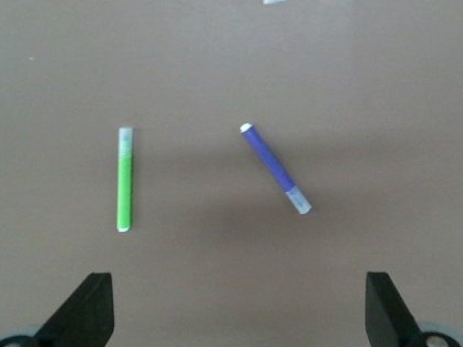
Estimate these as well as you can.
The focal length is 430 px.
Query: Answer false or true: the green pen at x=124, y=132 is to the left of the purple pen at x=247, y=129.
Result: true
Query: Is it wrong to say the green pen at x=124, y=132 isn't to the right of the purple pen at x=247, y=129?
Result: no
